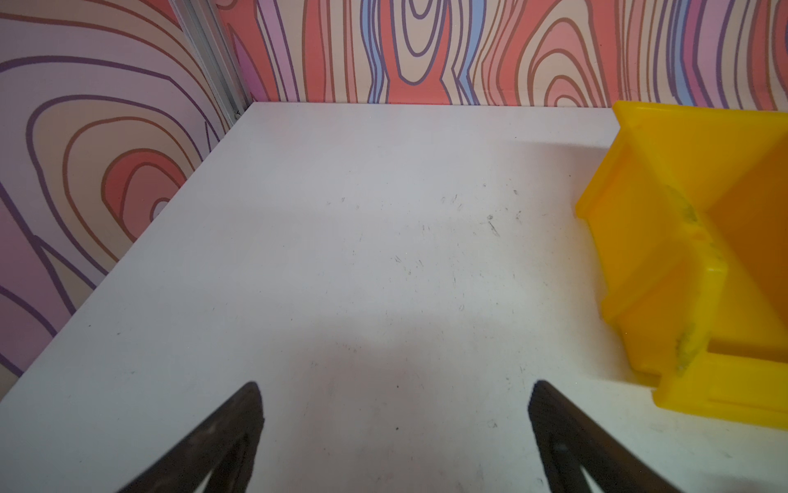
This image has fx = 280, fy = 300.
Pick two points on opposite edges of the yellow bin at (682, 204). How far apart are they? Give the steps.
True span ≈ 18.6 cm
Opposite edges: (682, 107), (682, 411)
Apparent span = 411 - 107 = 304 px
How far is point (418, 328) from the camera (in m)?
0.184
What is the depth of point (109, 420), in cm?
15.8
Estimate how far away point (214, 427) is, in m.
0.072
